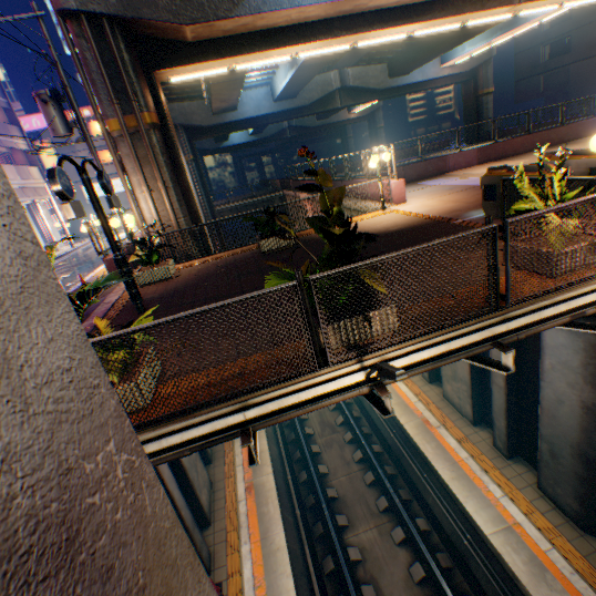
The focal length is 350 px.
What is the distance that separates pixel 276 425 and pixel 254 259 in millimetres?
7395

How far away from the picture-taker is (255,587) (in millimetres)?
8135

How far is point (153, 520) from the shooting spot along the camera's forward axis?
227cm

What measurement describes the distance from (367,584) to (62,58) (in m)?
79.7

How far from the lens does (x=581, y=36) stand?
115 feet

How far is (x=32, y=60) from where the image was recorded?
59000 millimetres

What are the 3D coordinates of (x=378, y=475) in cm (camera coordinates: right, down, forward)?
(261, 575, 1131)

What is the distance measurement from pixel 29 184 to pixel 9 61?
47867mm

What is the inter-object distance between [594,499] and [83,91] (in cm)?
7927

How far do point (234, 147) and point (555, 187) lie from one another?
191 ft

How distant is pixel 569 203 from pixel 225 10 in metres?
11.5

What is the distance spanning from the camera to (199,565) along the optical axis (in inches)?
111

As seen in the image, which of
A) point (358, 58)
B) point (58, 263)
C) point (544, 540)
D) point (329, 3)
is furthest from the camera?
point (358, 58)

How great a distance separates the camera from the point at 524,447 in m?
9.22

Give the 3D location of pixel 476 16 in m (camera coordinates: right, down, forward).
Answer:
(7.23, -11.33, 14.12)

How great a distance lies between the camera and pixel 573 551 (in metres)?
7.22

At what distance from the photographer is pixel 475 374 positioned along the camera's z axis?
1024 cm

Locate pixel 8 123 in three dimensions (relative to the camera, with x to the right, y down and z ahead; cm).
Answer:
(-2383, -1435, 3017)

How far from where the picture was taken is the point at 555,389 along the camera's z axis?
23.3ft

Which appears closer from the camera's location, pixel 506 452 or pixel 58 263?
pixel 506 452

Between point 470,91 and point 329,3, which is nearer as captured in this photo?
point 329,3

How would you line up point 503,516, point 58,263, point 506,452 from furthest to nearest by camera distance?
point 58,263, point 506,452, point 503,516

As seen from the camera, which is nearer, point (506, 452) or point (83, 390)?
point (83, 390)
